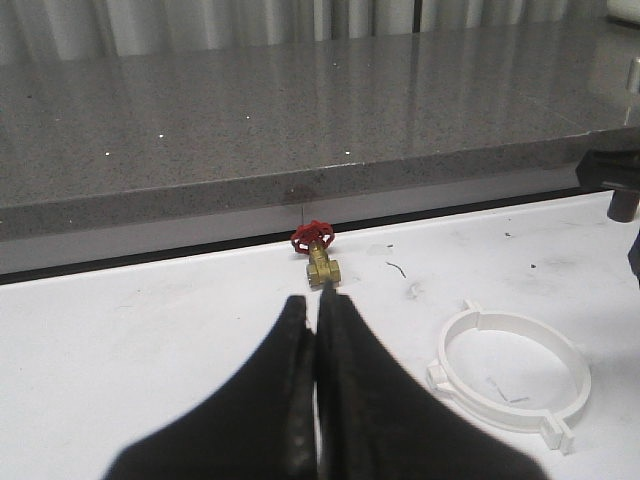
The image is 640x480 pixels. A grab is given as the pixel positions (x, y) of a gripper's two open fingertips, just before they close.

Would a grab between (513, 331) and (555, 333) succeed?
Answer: No

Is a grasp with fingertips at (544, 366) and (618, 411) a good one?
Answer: Yes

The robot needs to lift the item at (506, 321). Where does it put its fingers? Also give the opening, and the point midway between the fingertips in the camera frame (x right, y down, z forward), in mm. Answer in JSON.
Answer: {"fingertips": [[430, 334], [461, 347]], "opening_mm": 30, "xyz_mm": [116, 114, 457]}

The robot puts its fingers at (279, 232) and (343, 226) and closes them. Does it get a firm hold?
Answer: No

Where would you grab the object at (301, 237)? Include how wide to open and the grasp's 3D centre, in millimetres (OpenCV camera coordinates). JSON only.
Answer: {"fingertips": [[292, 284], [340, 258]], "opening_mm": 69, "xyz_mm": [-4, 60, 550]}

